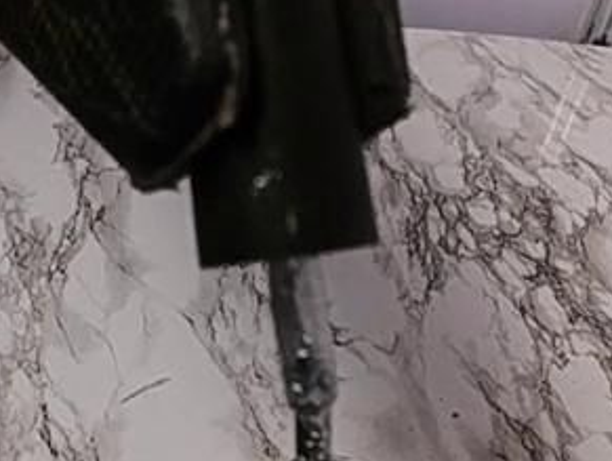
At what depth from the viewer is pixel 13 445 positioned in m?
0.307

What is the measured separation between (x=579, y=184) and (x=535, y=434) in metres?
0.261

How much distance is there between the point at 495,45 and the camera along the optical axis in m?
0.735

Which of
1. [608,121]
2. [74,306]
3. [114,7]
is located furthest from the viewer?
[608,121]

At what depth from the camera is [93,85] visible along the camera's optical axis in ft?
0.205

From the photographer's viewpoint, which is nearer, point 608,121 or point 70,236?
point 70,236

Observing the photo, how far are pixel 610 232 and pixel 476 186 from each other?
110 mm

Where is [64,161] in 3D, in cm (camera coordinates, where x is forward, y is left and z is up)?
(46.9, 16.2, 4.6)

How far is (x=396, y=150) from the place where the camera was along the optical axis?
1.780ft

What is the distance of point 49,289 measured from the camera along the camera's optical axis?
15.07 inches

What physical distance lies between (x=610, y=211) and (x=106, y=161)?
38.0cm

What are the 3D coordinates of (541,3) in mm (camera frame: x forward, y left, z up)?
(829, -288, 277)

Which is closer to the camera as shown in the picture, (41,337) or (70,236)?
(41,337)

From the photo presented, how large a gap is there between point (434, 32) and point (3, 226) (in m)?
0.488

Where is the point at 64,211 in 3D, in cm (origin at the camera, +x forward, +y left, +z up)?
(43.2, 14.9, 1.2)

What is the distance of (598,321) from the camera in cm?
43.9

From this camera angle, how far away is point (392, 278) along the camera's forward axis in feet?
1.435

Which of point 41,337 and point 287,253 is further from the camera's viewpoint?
point 41,337

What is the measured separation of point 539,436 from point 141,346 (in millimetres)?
215

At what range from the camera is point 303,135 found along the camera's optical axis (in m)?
0.058

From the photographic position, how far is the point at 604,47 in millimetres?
801

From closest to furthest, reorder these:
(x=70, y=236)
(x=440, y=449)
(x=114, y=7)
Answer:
(x=114, y=7) → (x=440, y=449) → (x=70, y=236)

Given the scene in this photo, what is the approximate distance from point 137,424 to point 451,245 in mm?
239
